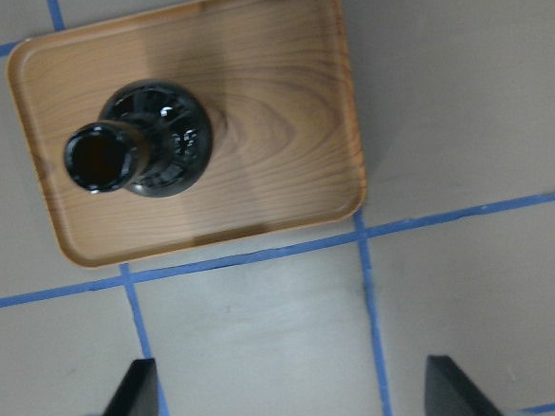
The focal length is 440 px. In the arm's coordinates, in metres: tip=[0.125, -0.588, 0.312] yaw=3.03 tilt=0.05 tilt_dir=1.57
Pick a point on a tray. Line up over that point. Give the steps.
Tray: at (280, 94)
Spot straight below the gripper: (264, 221)
Error right in the picture ≈ 0.015 m
Error up in the picture ≈ 0.123 m
Picture right, in the arm's axes = (cos(yaw), sin(yaw)) = (cos(3.03), sin(3.03)) = (-0.994, 0.111)
Picture up, in the arm's axes = (-sin(yaw), cos(yaw)) = (-0.111, -0.994)
Move = error right * picture right + error up * picture up = 0.015 * (-0.994, 0.111) + 0.123 * (-0.111, -0.994) = (-0.029, -0.121) m
New position = tip + move = (0.125, -0.588) + (-0.029, -0.121) = (0.096, -0.709) m
Distance to move = sqrt((-0.029)^2 + (-0.121)^2) = 0.124 m
Already lined up (within 0.02 m)? 0.124 >= 0.02, so no
